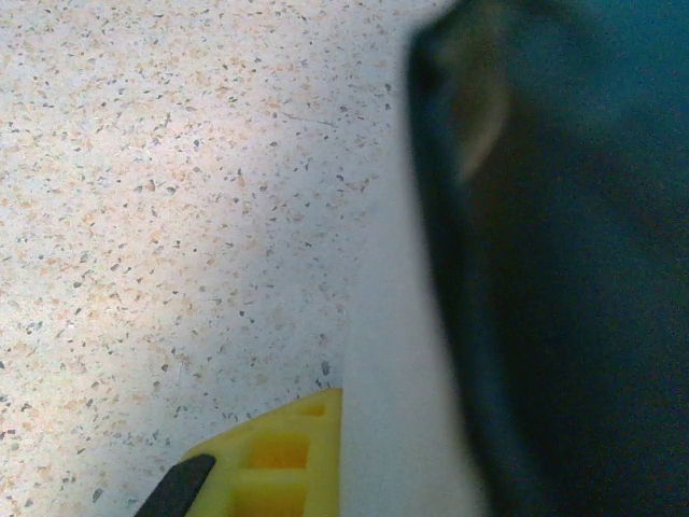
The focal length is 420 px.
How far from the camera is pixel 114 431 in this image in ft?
0.524

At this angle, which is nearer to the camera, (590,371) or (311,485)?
(311,485)

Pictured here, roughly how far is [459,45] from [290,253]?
15.4 cm

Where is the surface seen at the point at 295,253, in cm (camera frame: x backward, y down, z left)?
(-18.5, -0.2, 2.2)

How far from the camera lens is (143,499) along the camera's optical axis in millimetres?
153

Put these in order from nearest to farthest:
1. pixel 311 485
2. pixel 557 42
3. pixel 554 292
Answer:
1. pixel 311 485
2. pixel 554 292
3. pixel 557 42

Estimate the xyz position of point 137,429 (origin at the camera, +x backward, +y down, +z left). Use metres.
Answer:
(-0.160, 0.066, 0.080)

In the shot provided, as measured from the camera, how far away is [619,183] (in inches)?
8.22

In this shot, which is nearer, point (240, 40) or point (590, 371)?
point (590, 371)

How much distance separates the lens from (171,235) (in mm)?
184

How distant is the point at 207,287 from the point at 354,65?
135mm

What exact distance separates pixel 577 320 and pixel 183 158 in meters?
0.191

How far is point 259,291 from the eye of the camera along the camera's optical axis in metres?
0.179

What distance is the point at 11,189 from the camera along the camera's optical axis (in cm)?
18.6

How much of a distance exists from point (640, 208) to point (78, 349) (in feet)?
0.860

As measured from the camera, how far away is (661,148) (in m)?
0.215

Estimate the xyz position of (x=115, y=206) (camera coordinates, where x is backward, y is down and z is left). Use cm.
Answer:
(-18.7, -2.3, 10.3)

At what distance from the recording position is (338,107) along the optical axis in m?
0.209

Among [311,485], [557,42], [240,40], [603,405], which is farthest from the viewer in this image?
[557,42]

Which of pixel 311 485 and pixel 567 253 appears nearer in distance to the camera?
pixel 311 485

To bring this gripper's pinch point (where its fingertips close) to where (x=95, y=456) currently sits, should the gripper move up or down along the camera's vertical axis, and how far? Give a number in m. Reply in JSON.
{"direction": "down", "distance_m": 0.041}

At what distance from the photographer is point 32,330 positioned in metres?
0.169

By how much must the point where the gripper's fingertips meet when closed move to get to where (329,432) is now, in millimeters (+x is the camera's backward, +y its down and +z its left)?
(22, -5, 4)

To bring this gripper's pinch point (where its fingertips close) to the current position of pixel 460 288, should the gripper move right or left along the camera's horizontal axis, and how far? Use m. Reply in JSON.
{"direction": "right", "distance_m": 0.051}

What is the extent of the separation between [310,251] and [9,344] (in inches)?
5.00

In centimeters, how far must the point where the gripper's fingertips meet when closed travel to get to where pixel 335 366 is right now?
8.0

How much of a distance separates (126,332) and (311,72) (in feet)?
0.496
